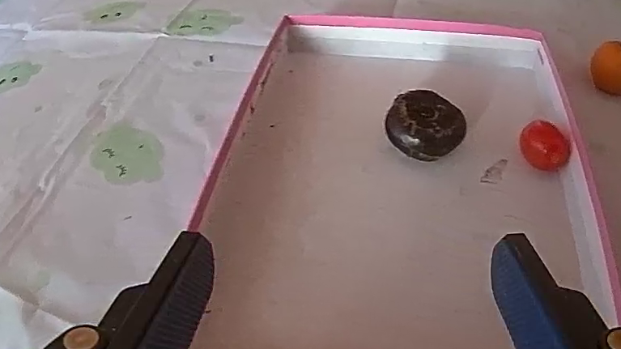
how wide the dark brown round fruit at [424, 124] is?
Approximately 43 mm
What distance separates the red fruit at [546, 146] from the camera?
Approximately 262 mm
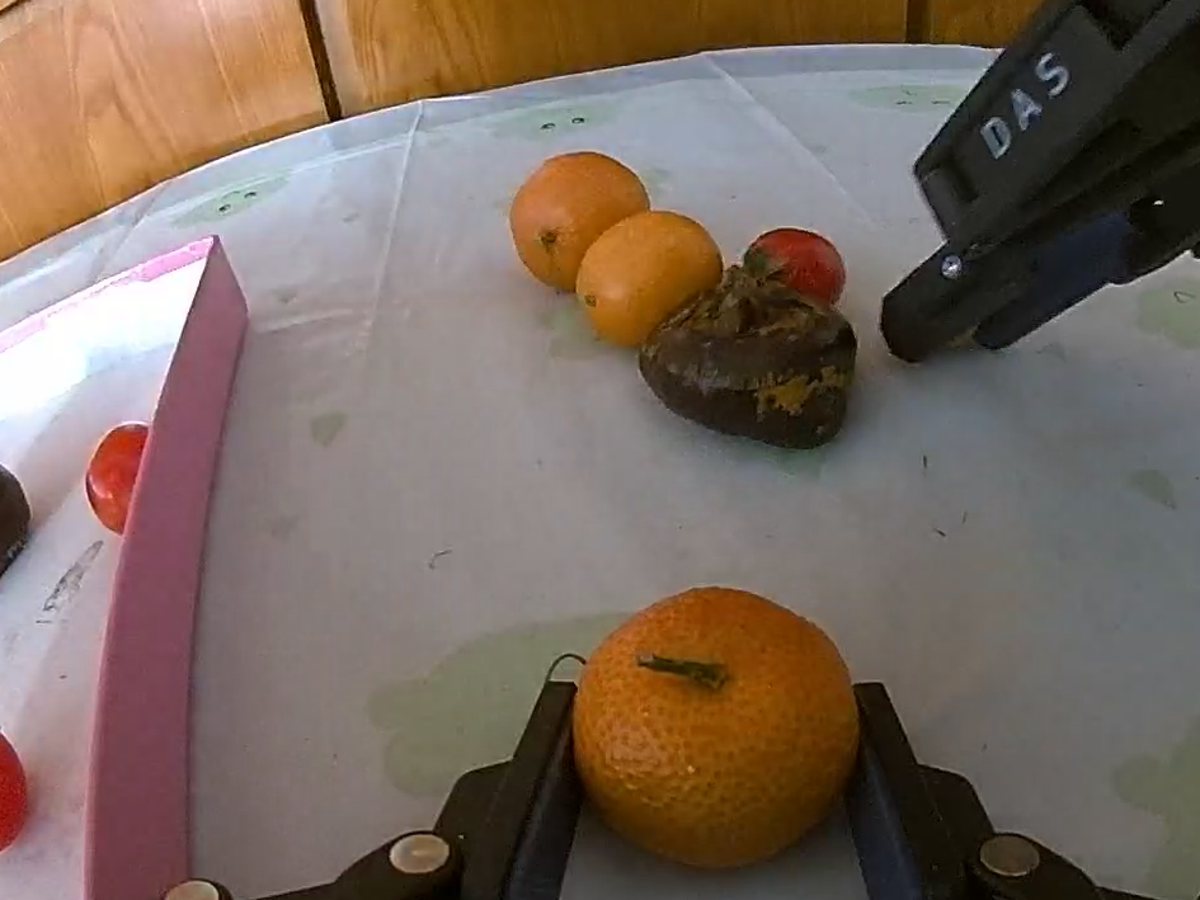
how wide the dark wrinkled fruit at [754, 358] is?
Approximately 45 mm
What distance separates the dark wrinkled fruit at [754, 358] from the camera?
Approximately 163 mm
